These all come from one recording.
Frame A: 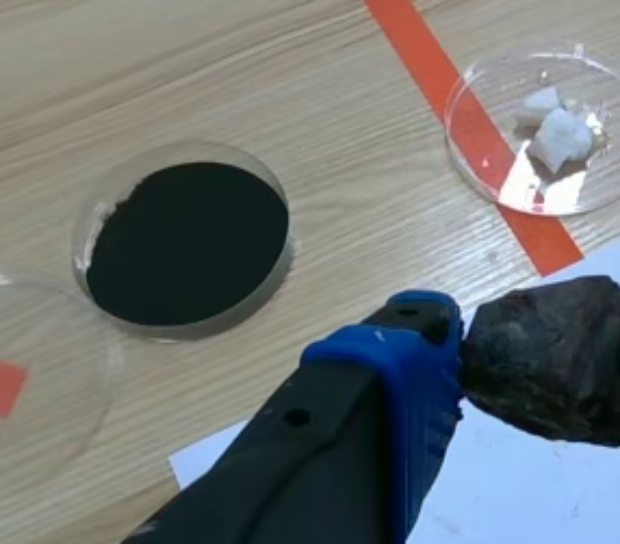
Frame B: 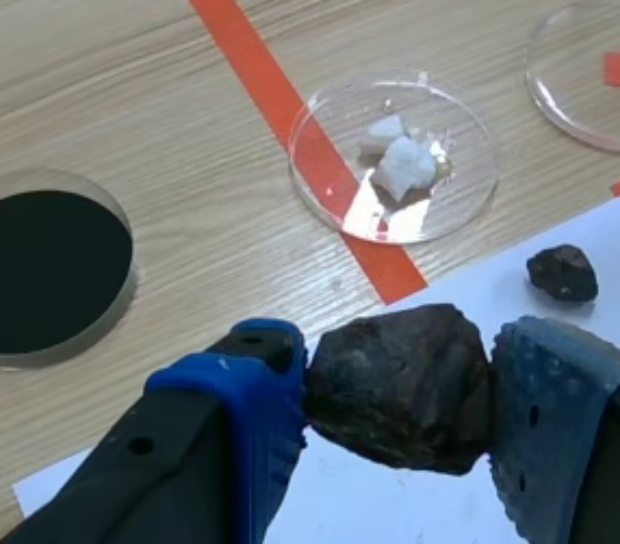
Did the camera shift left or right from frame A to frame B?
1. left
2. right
2
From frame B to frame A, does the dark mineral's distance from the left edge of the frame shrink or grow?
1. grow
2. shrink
1
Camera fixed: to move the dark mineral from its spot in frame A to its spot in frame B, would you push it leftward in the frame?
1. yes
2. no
1
